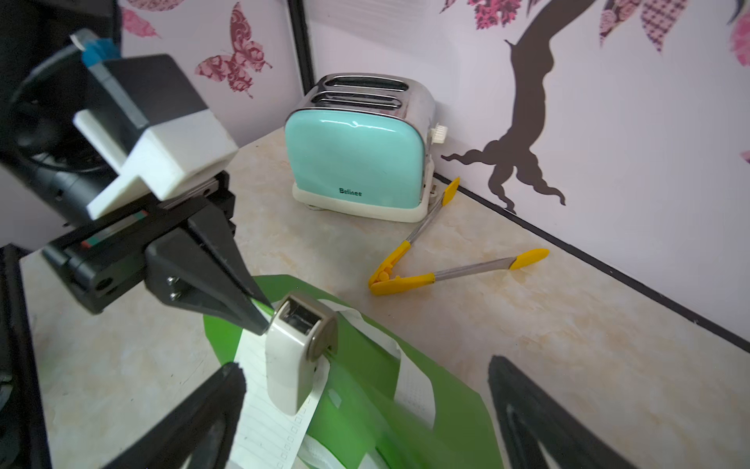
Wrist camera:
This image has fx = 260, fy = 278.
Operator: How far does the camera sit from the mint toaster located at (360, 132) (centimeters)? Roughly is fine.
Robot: 41 cm
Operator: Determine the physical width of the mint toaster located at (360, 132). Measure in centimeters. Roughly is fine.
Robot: 24 cm
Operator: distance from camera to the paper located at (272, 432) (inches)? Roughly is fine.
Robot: 8 in
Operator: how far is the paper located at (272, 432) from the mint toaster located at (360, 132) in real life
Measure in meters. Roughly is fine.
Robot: 0.36 m
